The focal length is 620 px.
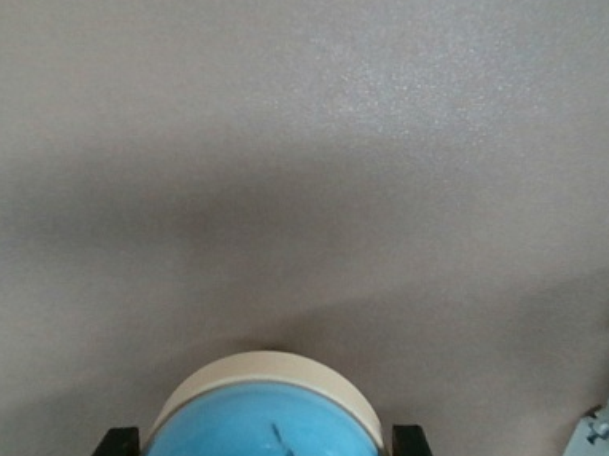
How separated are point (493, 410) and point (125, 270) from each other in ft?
0.381

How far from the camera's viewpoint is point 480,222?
0.177 metres

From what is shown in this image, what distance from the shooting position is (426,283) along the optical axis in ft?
0.587

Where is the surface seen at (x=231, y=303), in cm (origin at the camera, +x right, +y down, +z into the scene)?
(-2.1, 2.2, 17.9)

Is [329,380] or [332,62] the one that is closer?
[329,380]

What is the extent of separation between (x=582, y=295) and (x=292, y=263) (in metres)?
0.085

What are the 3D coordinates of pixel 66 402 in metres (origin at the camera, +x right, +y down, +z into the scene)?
(-0.071, 0.052, 0.182)

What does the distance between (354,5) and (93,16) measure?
0.072 metres

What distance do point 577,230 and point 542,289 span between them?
2.0 cm

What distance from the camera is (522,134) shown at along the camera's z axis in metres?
0.174

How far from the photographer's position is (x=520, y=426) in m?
0.184

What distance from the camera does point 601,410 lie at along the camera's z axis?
18.2 centimetres

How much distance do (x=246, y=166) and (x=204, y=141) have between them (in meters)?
0.014

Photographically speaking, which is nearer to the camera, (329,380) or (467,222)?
(329,380)

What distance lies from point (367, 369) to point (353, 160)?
0.201 feet

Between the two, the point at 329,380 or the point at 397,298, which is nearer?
the point at 329,380

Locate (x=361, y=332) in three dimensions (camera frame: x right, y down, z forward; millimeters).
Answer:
(17, 30, 180)

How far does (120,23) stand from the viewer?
6.68 inches

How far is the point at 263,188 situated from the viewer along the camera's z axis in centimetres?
17.6

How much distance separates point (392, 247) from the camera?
178 mm

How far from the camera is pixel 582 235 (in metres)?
0.178
